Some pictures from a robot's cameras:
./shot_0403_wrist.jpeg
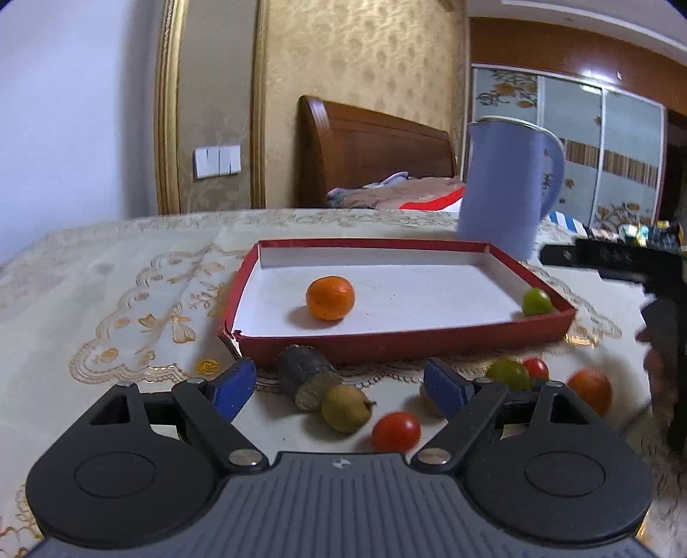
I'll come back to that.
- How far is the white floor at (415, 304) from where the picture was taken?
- 32.4 centimetres
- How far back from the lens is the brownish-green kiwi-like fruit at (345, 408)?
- 17.5 centimetres
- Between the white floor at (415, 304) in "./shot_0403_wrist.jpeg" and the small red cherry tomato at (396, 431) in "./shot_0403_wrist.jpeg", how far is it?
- 18.0 centimetres
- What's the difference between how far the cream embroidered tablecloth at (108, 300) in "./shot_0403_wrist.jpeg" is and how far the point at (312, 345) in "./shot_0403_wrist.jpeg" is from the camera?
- 7.9 centimetres
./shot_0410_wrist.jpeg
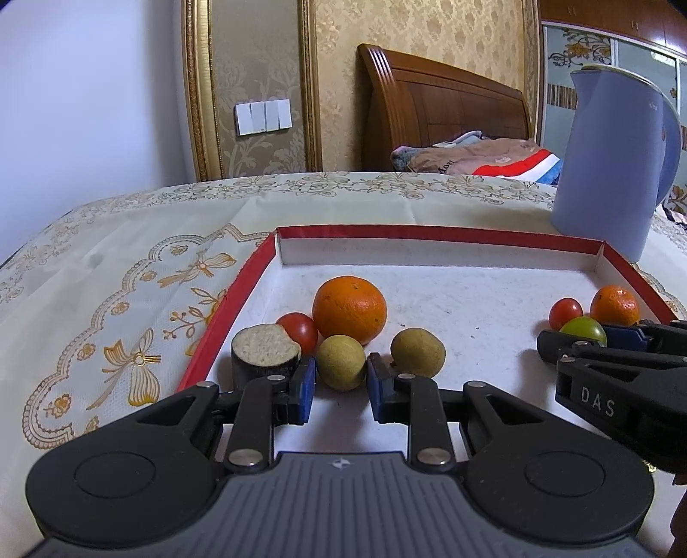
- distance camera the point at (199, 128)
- 68.7 centimetres
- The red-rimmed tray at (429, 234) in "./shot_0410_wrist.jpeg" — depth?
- 25.3 centimetres
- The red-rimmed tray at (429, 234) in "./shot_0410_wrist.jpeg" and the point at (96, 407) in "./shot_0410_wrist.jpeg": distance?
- 27.3 centimetres
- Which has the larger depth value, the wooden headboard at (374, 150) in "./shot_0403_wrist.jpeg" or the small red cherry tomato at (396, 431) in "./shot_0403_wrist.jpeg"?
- the wooden headboard
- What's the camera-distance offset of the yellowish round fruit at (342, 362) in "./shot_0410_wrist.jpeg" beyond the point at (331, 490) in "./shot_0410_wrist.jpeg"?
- 10.1 centimetres
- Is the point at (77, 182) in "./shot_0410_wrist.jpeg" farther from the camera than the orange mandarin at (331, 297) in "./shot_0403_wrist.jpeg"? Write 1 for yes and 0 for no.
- 1
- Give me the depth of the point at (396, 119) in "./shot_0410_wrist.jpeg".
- 104.1 centimetres
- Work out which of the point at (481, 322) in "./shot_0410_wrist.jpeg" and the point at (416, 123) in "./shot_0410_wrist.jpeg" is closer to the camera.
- the point at (481, 322) in "./shot_0410_wrist.jpeg"
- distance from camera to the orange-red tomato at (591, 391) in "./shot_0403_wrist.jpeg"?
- 16.8 centimetres
